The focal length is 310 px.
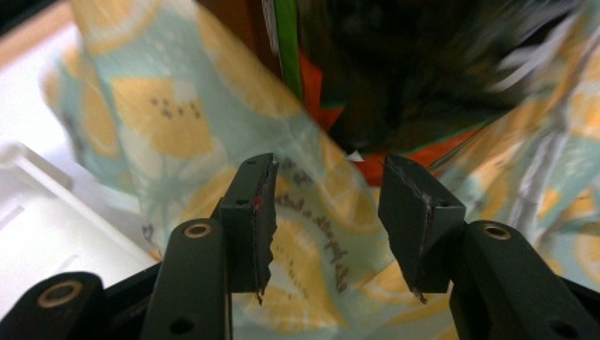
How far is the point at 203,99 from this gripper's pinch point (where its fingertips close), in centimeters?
5.9

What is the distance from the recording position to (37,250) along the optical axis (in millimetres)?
174

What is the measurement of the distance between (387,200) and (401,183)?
11 mm

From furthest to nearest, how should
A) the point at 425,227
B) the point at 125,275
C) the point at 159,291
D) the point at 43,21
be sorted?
the point at 43,21 > the point at 125,275 > the point at 425,227 > the point at 159,291

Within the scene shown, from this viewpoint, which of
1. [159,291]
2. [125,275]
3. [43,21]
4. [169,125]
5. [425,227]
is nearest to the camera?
[159,291]

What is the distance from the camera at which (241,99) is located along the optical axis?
12.1 centimetres

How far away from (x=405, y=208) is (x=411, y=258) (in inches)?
0.51

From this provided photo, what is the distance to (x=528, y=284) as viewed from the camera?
53 millimetres

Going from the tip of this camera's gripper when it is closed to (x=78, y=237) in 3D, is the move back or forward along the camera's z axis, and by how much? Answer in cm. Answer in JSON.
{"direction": "forward", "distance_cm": 6.3}

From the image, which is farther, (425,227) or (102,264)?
(102,264)

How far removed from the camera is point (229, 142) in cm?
12.1

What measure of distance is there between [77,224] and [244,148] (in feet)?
0.430

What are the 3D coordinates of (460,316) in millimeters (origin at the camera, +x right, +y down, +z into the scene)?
(36, 33, 68)

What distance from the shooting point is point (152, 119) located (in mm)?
117

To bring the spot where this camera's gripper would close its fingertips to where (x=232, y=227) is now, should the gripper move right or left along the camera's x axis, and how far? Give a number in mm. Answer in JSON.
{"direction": "left", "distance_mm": 26}

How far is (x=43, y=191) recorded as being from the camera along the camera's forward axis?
0.183 m

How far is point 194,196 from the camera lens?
0.366ft

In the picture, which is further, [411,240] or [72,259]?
[72,259]

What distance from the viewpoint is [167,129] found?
117mm

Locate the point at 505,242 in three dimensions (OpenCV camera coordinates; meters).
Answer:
(0.044, 0.015, 0.064)

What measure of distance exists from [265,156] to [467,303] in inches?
2.62

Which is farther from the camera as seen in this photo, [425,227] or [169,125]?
[169,125]

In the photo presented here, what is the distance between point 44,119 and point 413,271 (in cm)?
27.8

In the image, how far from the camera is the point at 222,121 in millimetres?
121

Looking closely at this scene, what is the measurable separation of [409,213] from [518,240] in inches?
0.94

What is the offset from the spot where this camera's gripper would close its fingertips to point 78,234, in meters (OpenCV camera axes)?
(-0.138, 0.031, 0.064)

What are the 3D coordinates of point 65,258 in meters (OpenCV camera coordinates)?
(-0.130, 0.050, 0.170)
